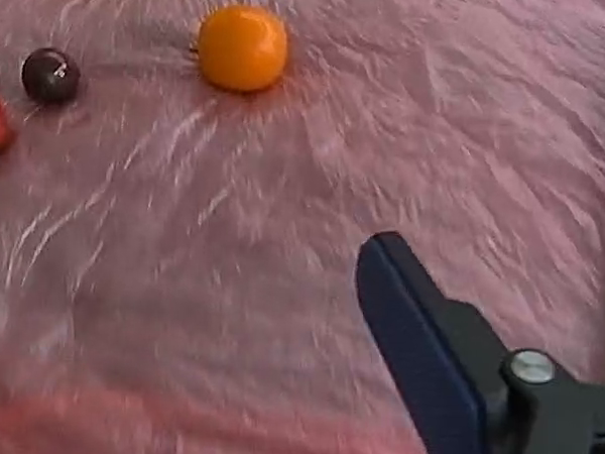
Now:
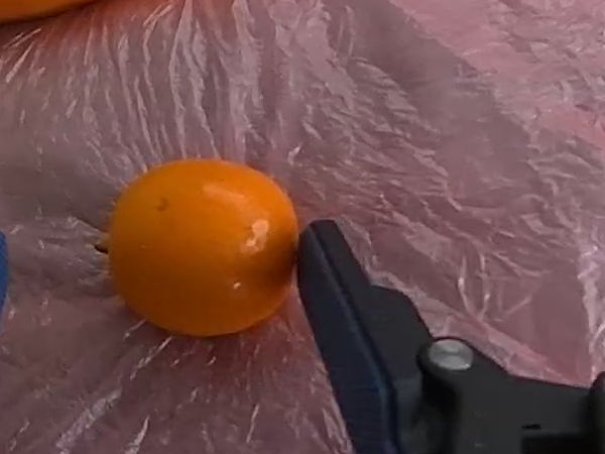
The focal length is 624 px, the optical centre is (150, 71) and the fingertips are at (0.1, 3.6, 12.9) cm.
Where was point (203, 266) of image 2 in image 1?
[241, 51]
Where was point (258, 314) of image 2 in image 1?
[268, 77]
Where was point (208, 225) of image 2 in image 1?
[243, 31]
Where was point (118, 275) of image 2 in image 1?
[198, 61]
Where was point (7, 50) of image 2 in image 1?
out of view
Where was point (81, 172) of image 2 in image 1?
[176, 27]
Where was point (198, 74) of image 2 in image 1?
out of view
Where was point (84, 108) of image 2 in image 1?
[173, 1]
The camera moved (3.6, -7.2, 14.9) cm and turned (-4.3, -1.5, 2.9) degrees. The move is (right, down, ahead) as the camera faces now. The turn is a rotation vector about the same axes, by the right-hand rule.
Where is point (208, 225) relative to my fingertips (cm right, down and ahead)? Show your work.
Same point in image 1: (243, 31)
Lens distortion: small
Corrected for the turn = (243, 31) rotated by (4.3, 1.5, -2.9) degrees = (257, -22)
Shift in y = -22 - 225 = -247 px
Pixels from centre = -22 - 71 = -93 px
Depth = (focal length × move down - pixels from centre × move ahead) / shift = (624 × (-7.2) - (-93) × 14.9) / (-247) = (-4492.8 - (-1385.7)) / (-247) = -3107.1 / (-247) = 12.6 cm
Right of the camera = (x - centre x) × depth / focal length = (208 - 150) × 12.6 / 624 = 1.2 cm
Down from the camera = (y - centre y) × depth / focal length = (225 - 71) × 12.6 / 624 = 3.1 cm
Offset = (right, down, depth) - fingertips = (1.2, 3.1, 12.6) - (0.1, 3.6, 12.9) = (1.1, -0.5, -0.3) cm
Is that point where the fingertips would close? yes
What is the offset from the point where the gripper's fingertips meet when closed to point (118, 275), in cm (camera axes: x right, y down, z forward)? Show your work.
Same point in image 1: (198, 61)
Lens distortion: small
Corrected for the turn = (198, 61) rotated by (4.3, 1.5, -2.9) degrees = (213, 11)
Shift in y = 11 - 275 = -264 px
Pixels from centre = 11 - 71 = -60 px
Depth = (focal length × move down - pixels from centre × move ahead) / shift = (624 × (-7.2) - (-60) × 14.9) / (-264) = (-4492.8 - (-894)) / (-264) = -3598.8 / (-264) = 13.6 cm
Right of the camera ≈ -0.7 cm
Down from the camera ≈ 4.6 cm
Offset = (right, down, depth) - fingertips = (-0.7, 4.6, 13.6) - (0.1, 3.6, 12.9) = (-0.8, 1.0, 0.7) cm
Is that point where the fingertips would close? maybe
